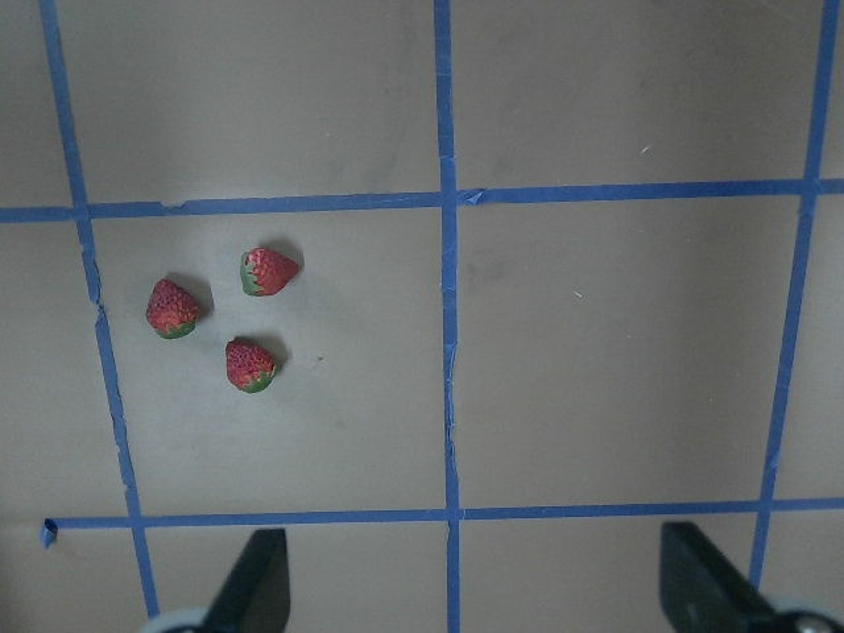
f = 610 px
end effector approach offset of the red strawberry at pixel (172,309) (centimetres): 23.7
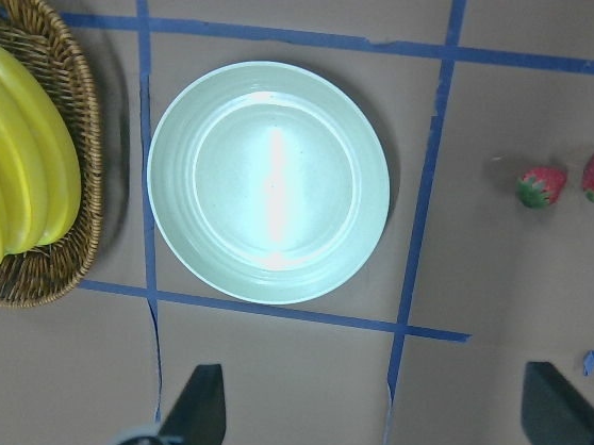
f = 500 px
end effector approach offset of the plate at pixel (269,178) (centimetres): 26.8
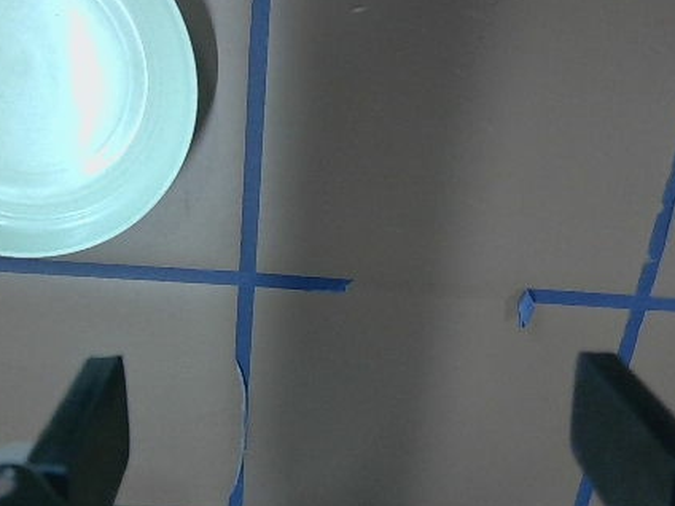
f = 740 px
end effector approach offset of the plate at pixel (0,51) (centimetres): 24.3
